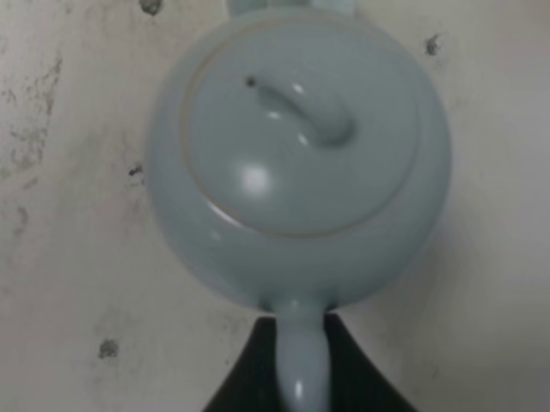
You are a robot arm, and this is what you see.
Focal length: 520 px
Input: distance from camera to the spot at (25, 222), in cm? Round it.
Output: 25 cm.
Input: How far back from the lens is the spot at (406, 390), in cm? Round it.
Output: 28 cm.
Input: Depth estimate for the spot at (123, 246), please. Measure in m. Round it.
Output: 0.26 m.
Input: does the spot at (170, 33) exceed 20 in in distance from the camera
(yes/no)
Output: No.
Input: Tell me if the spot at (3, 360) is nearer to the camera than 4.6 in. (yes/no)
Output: No.
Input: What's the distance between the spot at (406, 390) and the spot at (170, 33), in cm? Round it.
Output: 22 cm.
